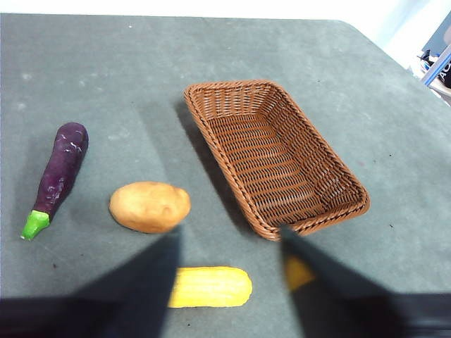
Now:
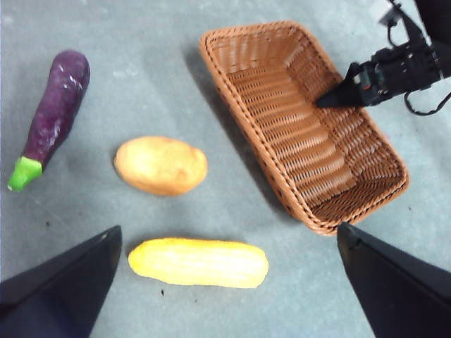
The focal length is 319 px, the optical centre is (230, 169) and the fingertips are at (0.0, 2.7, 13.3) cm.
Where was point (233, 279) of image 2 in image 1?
[220, 299]
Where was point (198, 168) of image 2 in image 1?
[181, 204]
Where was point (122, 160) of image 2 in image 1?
[115, 203]
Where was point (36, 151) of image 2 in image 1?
[44, 204]
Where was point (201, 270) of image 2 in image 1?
[189, 292]
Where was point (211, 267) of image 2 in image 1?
[197, 288]
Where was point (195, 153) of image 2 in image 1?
[178, 192]
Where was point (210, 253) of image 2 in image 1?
[196, 276]
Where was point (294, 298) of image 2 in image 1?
[283, 317]
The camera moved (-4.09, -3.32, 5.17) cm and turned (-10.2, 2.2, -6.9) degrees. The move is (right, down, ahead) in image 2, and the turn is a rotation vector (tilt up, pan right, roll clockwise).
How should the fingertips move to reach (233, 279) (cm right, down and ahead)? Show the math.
Match in image 1: (220, 299)
Lens distortion: small
With the camera's turn undone = (220, 299) rotated by (10.2, -2.2, 6.9) degrees = (197, 234)
Disparity in y = 234 - 279 = -45 px
Pixels from centre = 234 - 169 = 65 px
Depth = (focal length * move down - pixels from centre * move ahead) / disparity = (319 * (-3.32) - 65 * 5.17) / (-45) = (-1059.08 - 336.05) / (-45) = -1395.13 / (-45) = 31.0 cm
Right of the camera = (x - centre x) * depth / focal length = (233 - 230) * 31.0 / 319 = 0.3 cm
Down from the camera = (y - centre y) * depth / focal length = (279 - 169) * 31.0 / 319 = 10.7 cm
Offset = (right, down, depth) - fingertips = (0.3, 10.7, 31.0) - (0.0, 2.7, 13.3) = (0.3, 8.0, 17.7) cm
Is that point where the fingertips would close? no
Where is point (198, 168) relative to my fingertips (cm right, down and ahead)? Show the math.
Match in image 1: (181, 204)
Lens distortion: small
With the camera's turn undone = (181, 204) rotated by (10.2, -2.2, 6.9) degrees = (168, 140)
Disparity in x = 168 - 198 = -30 px
Pixels from centre = 168 - 230 = -62 px
Depth = (focal length * move right - pixels from centre * move ahead) / disparity = (319 * (-4.09) - (-62) * 5.17) / (-30) = (-1304.71 - (-320.54)) / (-30) = -984.17 / (-30) = 32.8 cm
Right of the camera = (x - centre x) * depth / focal length = (198 - 230) * 32.8 / 319 = -3.3 cm
Down from the camera = (y - centre y) * depth / focal length = (168 - 169) * 32.8 / 319 = -0.1 cm
Offset = (right, down, depth) - fingertips = (-3.3, -0.1, 32.8) - (0.0, 2.7, 13.3) = (-3.3, -2.8, 19.5) cm
Is that point where the fingertips would close? no
